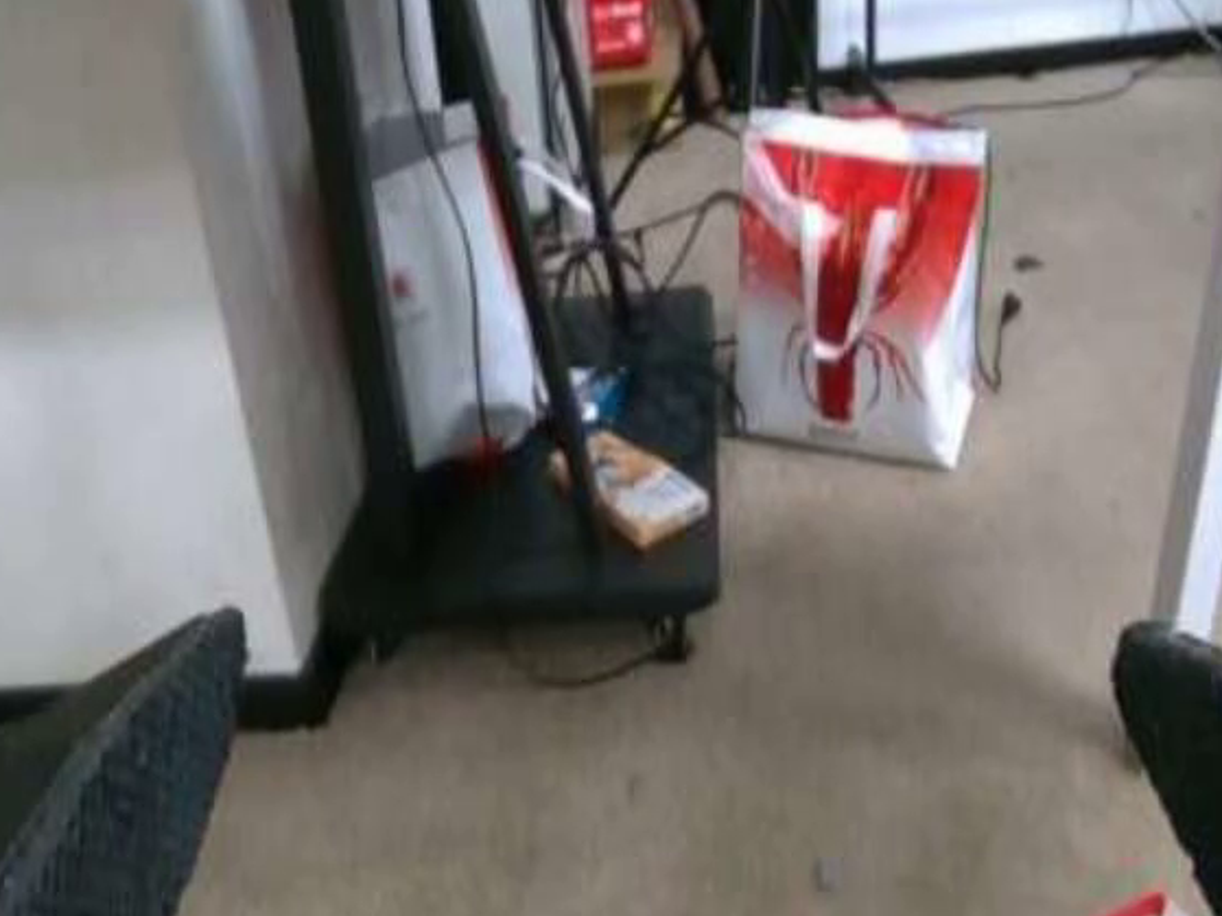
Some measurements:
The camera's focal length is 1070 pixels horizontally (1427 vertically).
Looking at the picture, what's the actual width of the red lobster bag, in feet? No need to be exact. Reply in plain English.
roughly 1 ft

